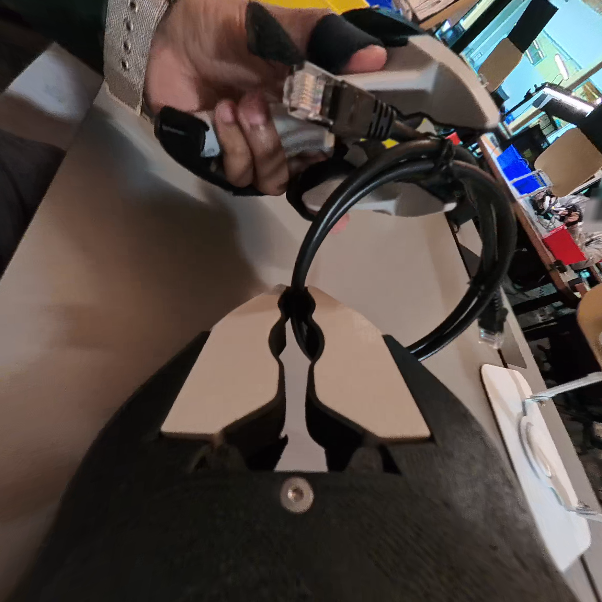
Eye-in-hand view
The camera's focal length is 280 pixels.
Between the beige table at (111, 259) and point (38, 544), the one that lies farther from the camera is the beige table at (111, 259).
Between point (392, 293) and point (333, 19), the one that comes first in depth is point (333, 19).
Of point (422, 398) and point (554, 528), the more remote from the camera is point (554, 528).
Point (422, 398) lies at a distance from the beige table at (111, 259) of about 6.8 in.
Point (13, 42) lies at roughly 34.5 in from the camera.
